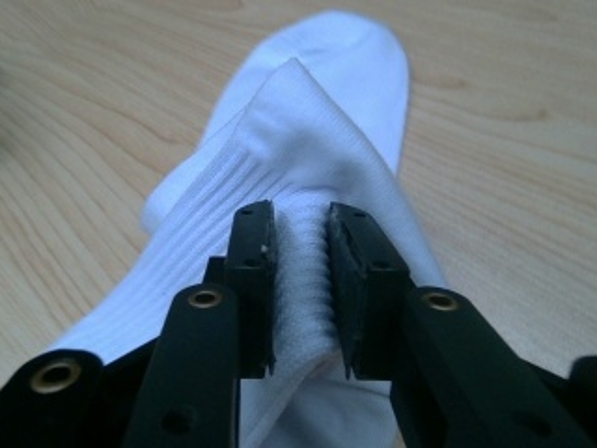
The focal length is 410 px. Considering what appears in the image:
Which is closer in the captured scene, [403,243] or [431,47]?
[403,243]

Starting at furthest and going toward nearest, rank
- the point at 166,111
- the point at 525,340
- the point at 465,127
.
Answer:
1. the point at 166,111
2. the point at 465,127
3. the point at 525,340

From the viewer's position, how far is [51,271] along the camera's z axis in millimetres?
151

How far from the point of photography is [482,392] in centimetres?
5.2

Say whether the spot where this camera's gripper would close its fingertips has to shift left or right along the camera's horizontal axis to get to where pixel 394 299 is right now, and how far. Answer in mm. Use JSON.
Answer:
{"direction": "right", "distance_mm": 17}

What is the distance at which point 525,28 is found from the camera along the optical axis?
0.190m

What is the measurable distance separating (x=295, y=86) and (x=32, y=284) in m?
0.127

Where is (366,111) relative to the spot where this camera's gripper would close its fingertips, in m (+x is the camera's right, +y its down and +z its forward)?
(0.028, -0.052, 0.054)

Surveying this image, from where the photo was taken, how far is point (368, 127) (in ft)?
0.536

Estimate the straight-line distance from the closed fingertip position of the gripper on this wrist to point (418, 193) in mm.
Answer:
61

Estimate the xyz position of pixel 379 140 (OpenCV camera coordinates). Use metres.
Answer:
(0.031, -0.032, 0.161)

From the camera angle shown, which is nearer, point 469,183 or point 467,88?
point 469,183

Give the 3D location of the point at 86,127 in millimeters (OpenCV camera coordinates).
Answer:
(-105, -48, 192)

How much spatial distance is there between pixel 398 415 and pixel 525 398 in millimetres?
27

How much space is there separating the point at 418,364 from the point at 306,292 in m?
0.030

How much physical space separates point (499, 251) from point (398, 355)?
0.256ft

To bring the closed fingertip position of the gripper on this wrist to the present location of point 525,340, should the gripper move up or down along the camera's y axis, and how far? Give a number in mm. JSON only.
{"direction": "down", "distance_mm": 27}

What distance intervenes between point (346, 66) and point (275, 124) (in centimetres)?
9.0

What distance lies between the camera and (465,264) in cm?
13.5

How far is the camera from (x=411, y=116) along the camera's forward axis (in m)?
0.171

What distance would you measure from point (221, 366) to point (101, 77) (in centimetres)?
21.0

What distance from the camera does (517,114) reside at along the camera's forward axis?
6.50 inches

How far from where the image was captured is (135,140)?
183 millimetres

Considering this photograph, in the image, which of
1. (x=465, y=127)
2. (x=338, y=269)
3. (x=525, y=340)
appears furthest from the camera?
(x=465, y=127)

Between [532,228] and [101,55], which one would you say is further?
[101,55]

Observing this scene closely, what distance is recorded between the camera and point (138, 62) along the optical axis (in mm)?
214

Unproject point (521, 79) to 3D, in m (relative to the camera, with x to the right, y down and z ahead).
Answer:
(0.092, -0.060, 0.175)
